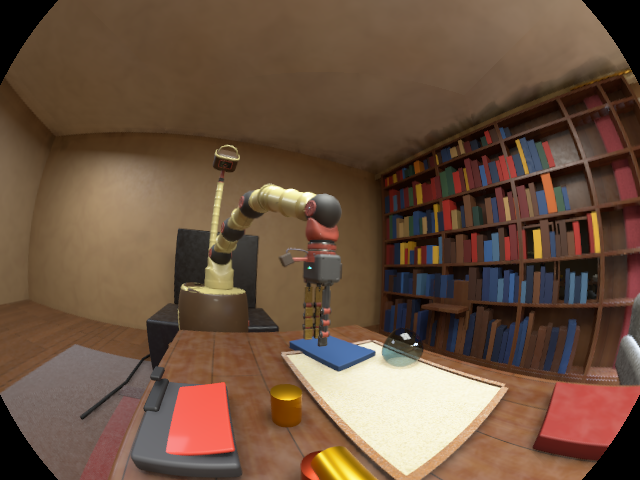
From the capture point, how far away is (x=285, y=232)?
321.9cm

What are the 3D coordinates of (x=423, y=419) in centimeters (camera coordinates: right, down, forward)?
(20.1, 34.9, 27.7)

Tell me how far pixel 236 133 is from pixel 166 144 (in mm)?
1164

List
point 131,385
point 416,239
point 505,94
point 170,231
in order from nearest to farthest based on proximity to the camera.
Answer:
1. point 131,385
2. point 505,94
3. point 170,231
4. point 416,239

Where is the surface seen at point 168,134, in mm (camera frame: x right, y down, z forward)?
(-2395, -1668, 2500)

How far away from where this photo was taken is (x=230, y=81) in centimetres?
174.5

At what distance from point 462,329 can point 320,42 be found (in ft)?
10.658

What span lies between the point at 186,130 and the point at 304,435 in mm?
3636

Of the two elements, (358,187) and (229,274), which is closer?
(229,274)

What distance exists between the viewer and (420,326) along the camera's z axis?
248.2 cm

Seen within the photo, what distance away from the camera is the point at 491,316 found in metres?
1.691

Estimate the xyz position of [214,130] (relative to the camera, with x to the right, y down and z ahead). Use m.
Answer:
(-1.579, -1.639, 2.647)

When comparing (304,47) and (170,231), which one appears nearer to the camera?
(304,47)

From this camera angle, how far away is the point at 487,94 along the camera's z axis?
4.893 ft

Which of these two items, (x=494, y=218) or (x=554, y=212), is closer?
(x=554, y=212)

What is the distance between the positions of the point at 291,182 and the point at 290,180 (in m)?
0.037

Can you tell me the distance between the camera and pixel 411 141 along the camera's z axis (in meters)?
2.825

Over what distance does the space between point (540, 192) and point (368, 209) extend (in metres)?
2.981

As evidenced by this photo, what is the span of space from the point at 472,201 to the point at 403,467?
8.572ft

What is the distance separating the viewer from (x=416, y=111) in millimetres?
2141

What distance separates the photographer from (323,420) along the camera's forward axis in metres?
0.317

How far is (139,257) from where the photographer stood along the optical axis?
223.5 cm

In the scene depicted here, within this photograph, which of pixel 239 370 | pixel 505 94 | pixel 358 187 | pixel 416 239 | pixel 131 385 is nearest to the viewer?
pixel 239 370
